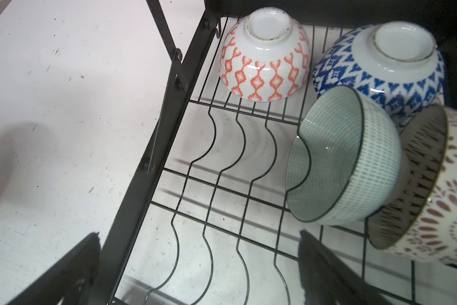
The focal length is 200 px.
What's the remaining forward stroke to the brown floral bowl at x=430, y=225? Give it in centimetres. No need to be exact. Tell me briefly. 2 cm in the pointing direction.
How far do I shift left or right to line up with the brown floral bowl at x=430, y=225? Give it in centimetres. No need to be exact. Tell me briefly. Approximately 13 cm right.
